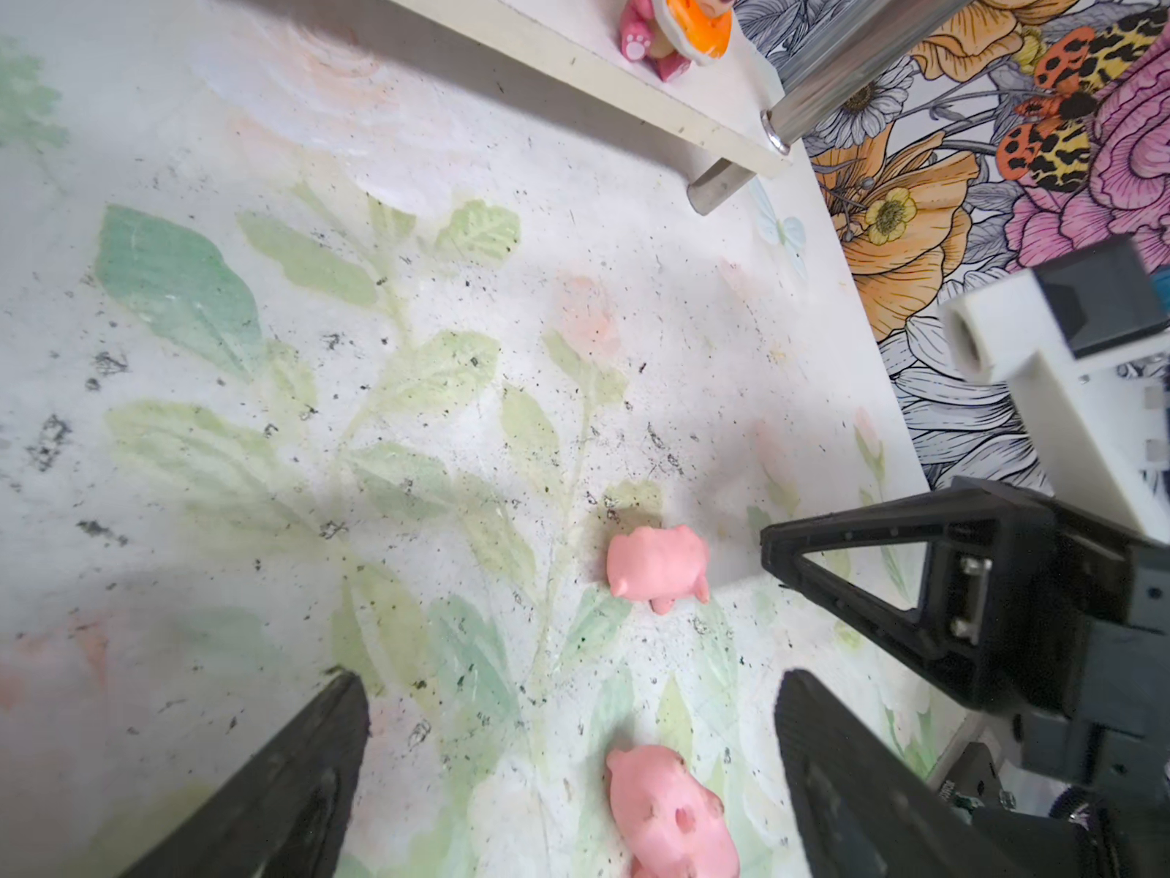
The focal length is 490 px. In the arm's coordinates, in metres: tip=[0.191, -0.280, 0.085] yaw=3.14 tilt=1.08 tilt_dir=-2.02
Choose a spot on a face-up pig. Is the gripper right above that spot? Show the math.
Face-up pig: pixel (669, 815)
Spot straight below the gripper: (413, 701)
Offset right in the picture ≈ 0.081 m
Offset up in the picture ≈ -0.033 m
Picture right, in the arm's axes = (cos(yaw), sin(yaw)) = (cos(3.14), sin(3.14)) = (-1.000, 0.002)
Picture up, in the arm's axes = (-sin(yaw), cos(yaw)) = (-0.002, -1.000)
Move = offset right × picture right + offset up × picture up = 0.081 × (-1.000, 0.002) + (-0.033) × (-0.002, -1.000) = (-0.081, 0.033) m
Goal = tip + move = (0.191, -0.280) + (-0.081, 0.033) = (0.110, -0.247) m
Distance to move = √((-0.081)² + 0.033²) = 0.087 m
Lined up (within 0.02 m)? 0.087 ≥ 0.02, so no
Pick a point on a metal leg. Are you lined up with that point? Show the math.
Metal leg: pixel (874, 31)
Spot straight below the gripper: (413, 701)
Offset right in the picture ≈ 0.160 m
Offset up in the picture ≈ 0.302 m
Picture right, in the arm's axes = (cos(yaw), sin(yaw)) = (cos(3.14), sin(3.14)) = (-1.000, 0.002)
Picture up, in the arm's axes = (-sin(yaw), cos(yaw)) = (-0.002, -1.000)
Move = offset right × picture right + offset up × picture up = 0.160 × (-1.000, 0.002) + 0.302 × (-0.002, -1.000) = (-0.161, -0.302) m
Goal = tip + move = (0.191, -0.280) + (-0.161, -0.302) = (0.030, -0.582) m
Distance to move = √((-0.161)² + (-0.302)²) = 0.342 m
Lined up (within 0.02 m)? 0.342 ≥ 0.02, so no
